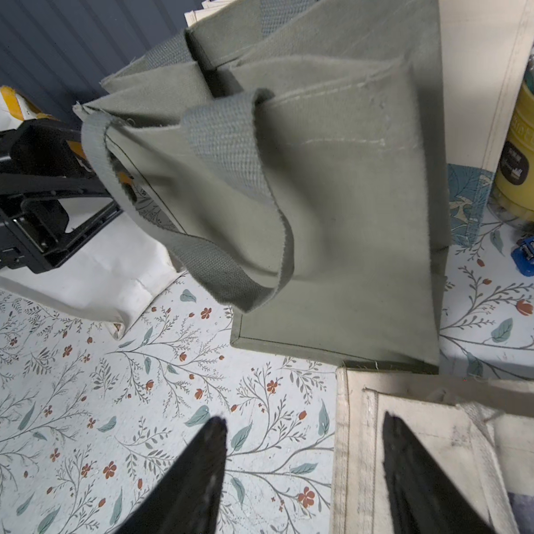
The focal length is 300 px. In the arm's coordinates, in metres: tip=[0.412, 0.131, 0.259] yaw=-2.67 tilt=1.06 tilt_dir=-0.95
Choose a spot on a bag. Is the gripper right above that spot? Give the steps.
Bag: pixel (318, 132)
Going straight down, the gripper lands at: (363, 457)
Gap right in the picture: about 0.011 m, after correcting for the viewing angle (in raw pixels, the point is left of the landing spot)
Gap up in the picture: about 0.091 m
Picture right, in the arm's axes = (cos(yaw), sin(yaw)) = (cos(-2.67), sin(-2.67)) = (-0.891, -0.454)
Picture up, in the arm's axes = (-sin(yaw), cos(yaw)) = (0.454, -0.891)
Move = gap right * picture right + gap up * picture up = 0.011 * (-0.891, -0.454) + 0.091 * (0.454, -0.891) = (0.032, -0.086) m
Goal = tip + move = (0.412, 0.131) + (0.032, -0.086) = (0.444, 0.045) m
Distance to move = sqrt(0.032^2 + (-0.086)^2) = 0.092 m
Lined up (within 0.02 m)? 0.092 >= 0.02, so no
